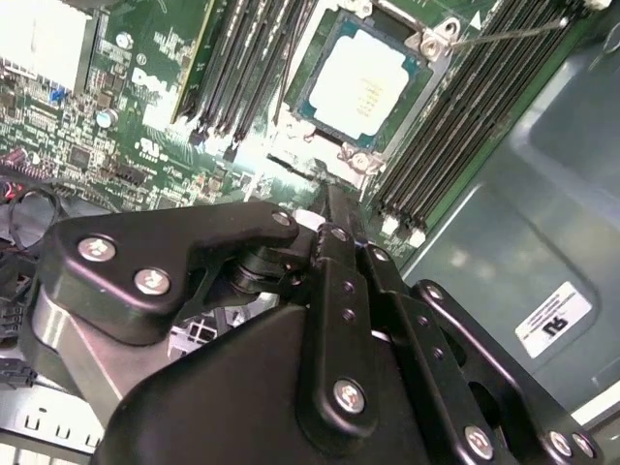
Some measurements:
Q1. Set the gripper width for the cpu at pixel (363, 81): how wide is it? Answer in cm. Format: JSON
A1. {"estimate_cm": 4.4}

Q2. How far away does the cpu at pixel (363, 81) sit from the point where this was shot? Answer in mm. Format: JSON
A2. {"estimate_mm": 203}

